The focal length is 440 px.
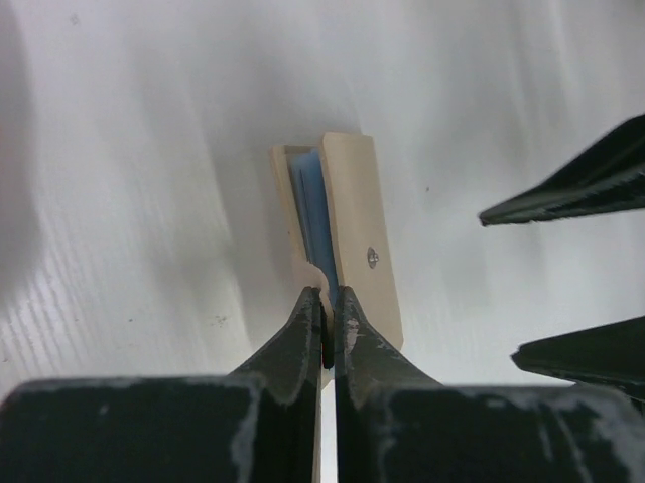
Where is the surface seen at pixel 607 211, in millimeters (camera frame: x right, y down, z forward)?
(99, -10, 148)

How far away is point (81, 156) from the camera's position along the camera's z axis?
179 millimetres

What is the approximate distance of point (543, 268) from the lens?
295mm

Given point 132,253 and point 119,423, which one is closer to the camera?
point 119,423

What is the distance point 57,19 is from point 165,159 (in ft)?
0.22

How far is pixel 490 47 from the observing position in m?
0.27

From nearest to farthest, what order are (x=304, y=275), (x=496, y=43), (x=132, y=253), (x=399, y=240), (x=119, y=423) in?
1. (x=119, y=423)
2. (x=304, y=275)
3. (x=132, y=253)
4. (x=399, y=240)
5. (x=496, y=43)

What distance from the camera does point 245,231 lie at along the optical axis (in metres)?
0.21

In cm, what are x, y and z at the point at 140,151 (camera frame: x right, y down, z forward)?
(-7.8, -3.9, 18.8)

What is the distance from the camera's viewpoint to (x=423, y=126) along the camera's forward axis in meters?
0.25

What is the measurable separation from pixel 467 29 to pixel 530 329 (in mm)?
199

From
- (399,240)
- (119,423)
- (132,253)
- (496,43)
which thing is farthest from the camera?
(496,43)

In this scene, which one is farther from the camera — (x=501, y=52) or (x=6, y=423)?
(x=501, y=52)

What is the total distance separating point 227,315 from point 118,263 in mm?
53

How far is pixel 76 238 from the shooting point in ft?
0.59

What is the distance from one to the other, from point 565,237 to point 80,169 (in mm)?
300

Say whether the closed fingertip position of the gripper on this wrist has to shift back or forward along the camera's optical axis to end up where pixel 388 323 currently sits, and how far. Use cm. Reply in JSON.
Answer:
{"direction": "forward", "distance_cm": 3.4}

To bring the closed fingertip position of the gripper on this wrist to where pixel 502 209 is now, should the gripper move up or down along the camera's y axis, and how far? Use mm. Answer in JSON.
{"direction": "up", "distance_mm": 32}

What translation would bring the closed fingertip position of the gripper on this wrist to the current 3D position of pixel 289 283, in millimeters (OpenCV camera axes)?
(-19, 2, 70)

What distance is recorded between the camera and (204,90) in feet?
0.65

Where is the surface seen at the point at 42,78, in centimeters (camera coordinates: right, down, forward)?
(-10.9, -6.4, 17.2)

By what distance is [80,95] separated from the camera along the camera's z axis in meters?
0.18

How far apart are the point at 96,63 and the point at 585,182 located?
0.20m

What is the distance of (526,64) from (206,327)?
0.26 m

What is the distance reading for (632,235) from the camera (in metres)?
0.34

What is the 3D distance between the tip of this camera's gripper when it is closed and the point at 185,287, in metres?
0.08

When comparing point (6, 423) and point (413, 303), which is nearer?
point (6, 423)
